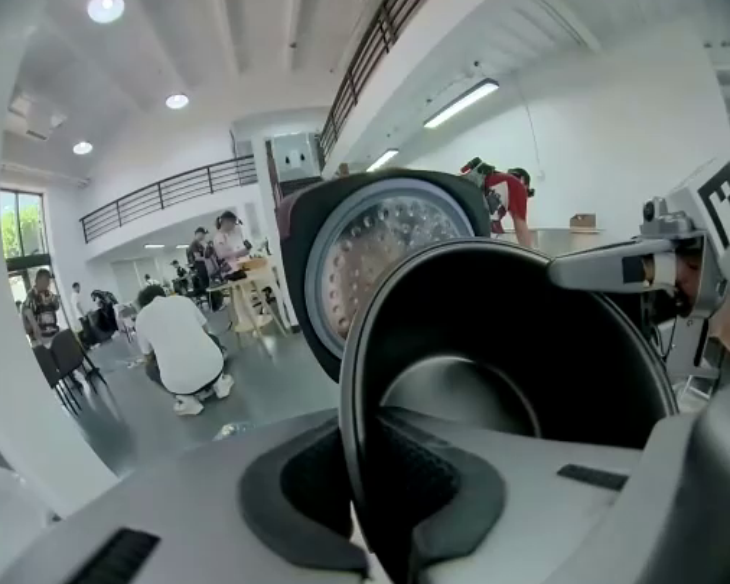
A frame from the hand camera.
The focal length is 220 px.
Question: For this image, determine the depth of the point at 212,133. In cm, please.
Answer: Looks like 424.3 cm.

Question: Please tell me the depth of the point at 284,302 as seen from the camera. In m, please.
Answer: About 2.199 m from the camera.

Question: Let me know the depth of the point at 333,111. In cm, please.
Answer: I'd estimate 373.9 cm.

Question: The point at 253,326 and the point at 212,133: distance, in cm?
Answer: Straight line: 566.0 cm.

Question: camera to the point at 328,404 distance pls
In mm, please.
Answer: Looks like 1258 mm.

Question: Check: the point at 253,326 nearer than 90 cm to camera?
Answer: No.

